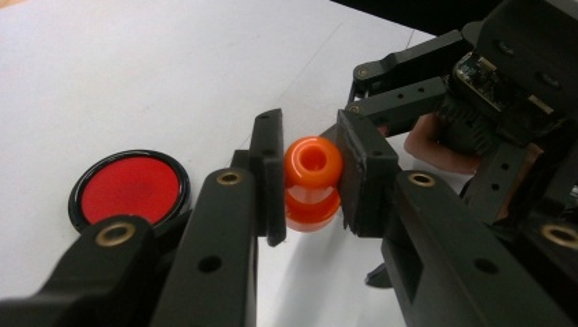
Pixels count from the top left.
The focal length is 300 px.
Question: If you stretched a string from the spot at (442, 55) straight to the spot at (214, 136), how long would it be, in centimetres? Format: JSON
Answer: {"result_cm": 16.6}

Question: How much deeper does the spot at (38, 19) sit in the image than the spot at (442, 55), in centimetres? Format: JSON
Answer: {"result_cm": 14.7}

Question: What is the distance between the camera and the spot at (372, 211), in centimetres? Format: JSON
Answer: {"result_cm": 8.8}

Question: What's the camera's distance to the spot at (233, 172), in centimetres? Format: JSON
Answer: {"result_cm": 7.9}

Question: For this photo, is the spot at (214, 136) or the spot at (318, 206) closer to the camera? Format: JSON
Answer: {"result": "spot at (318, 206)"}

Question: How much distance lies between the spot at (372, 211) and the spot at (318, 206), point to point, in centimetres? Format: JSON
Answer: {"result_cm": 2.6}

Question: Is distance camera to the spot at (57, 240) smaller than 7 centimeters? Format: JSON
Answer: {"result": false}

